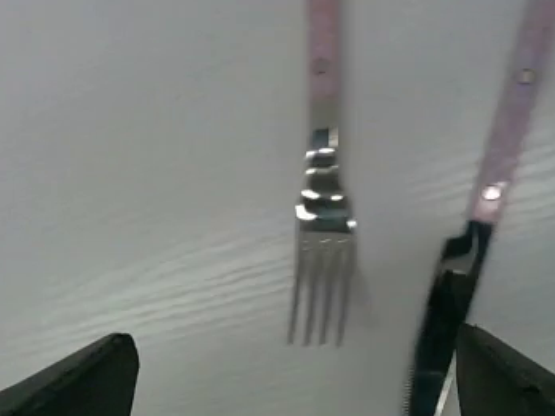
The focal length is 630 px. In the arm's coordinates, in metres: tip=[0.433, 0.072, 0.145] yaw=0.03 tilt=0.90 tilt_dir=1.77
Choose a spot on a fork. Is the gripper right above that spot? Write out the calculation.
Fork: at (324, 219)
Spot straight below the gripper: (363, 313)
Gap right in the picture ≈ -0.015 m
Gap up in the picture ≈ 0.039 m
Picture right, in the arm's axes = (cos(yaw), sin(yaw)) = (cos(0.03), sin(0.03)) = (1.000, 0.030)
Picture up, in the arm's axes = (-sin(yaw), cos(yaw)) = (-0.030, 1.000)
Move = gap right × picture right + gap up × picture up = -0.015 × (1.000, 0.030) + 0.039 × (-0.030, 1.000) = (-0.016, 0.039) m
Target = tip + move = (0.433, 0.072) + (-0.016, 0.039) = (0.417, 0.111) m
Distance to move = √((-0.016)² + 0.039²) = 0.042 m
Lined up (within 0.02 m)? 0.042 ≥ 0.02, so no
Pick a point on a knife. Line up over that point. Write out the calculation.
Knife: at (460, 266)
Spot straight below the gripper: (363, 313)
Gap right in the picture ≈ 0.040 m
Gap up in the picture ≈ 0.019 m
Picture right, in the arm's axes = (cos(yaw), sin(yaw)) = (cos(0.03), sin(0.03)) = (1.000, 0.030)
Picture up, in the arm's axes = (-sin(yaw), cos(yaw)) = (-0.030, 1.000)
Move = gap right × picture right + gap up × picture up = 0.040 × (1.000, 0.030) + 0.019 × (-0.030, 1.000) = (0.039, 0.020) m
Target = tip + move = (0.433, 0.072) + (0.039, 0.020) = (0.472, 0.092) m
Distance to move = √(0.039² + 0.020²) = 0.044 m
Lined up to begin with (within 0.02 m)? 0.044 ≥ 0.02, so no
